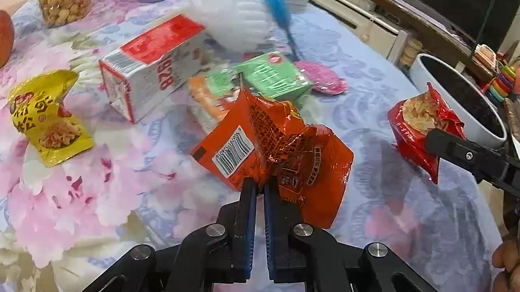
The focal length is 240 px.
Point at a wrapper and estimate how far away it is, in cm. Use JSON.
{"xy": [263, 137], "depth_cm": 11.3}
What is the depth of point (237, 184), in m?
0.13
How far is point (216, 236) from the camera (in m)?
0.07
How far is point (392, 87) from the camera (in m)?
0.26
